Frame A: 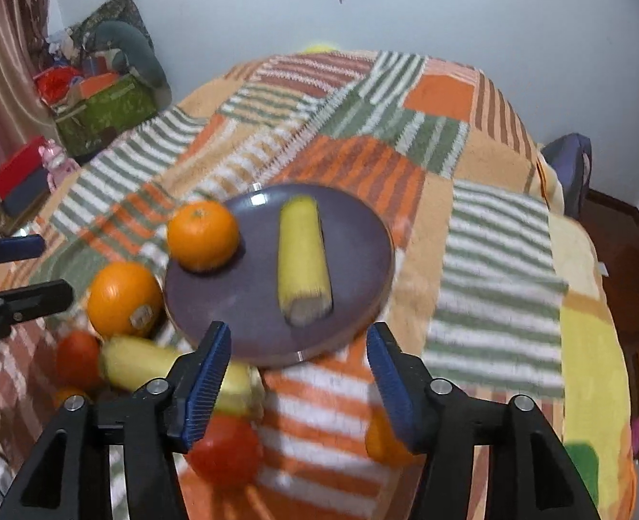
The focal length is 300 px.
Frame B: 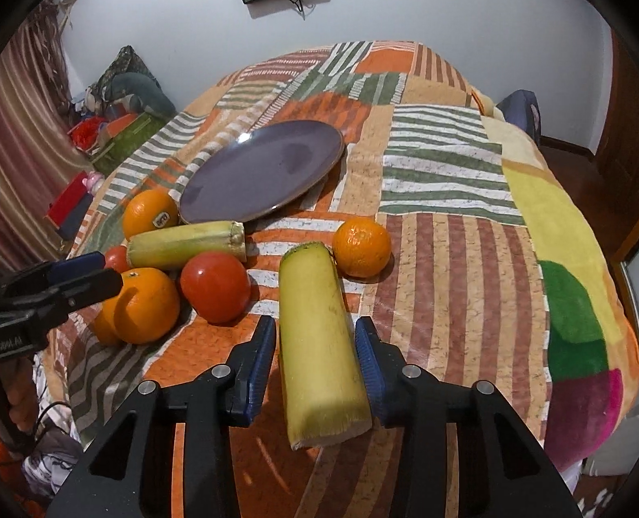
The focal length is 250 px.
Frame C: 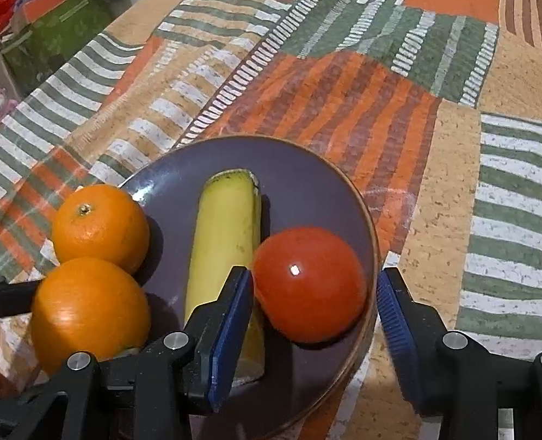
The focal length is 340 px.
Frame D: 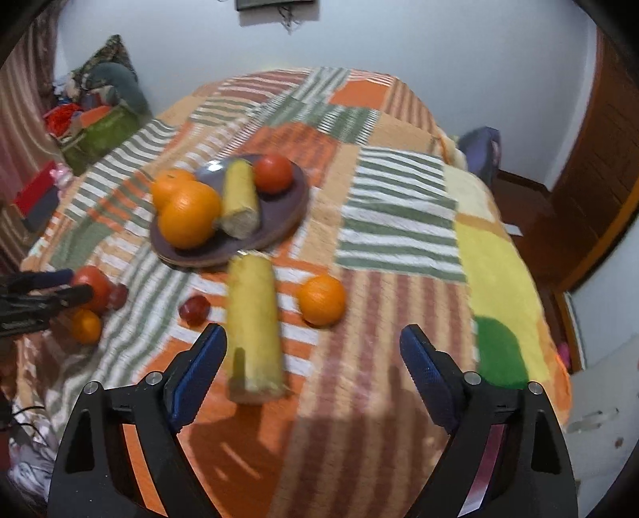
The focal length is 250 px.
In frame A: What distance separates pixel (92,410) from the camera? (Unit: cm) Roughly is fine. 6 cm
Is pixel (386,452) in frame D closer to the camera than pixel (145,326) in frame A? yes
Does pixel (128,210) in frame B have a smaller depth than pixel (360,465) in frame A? no
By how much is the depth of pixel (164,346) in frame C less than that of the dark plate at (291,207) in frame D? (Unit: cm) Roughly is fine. 16 cm
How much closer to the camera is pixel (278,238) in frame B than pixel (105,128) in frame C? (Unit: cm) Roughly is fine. 10 cm
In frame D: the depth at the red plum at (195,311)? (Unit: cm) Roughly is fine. 18 cm
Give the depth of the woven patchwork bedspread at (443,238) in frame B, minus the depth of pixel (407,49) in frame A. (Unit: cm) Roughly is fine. -82 cm
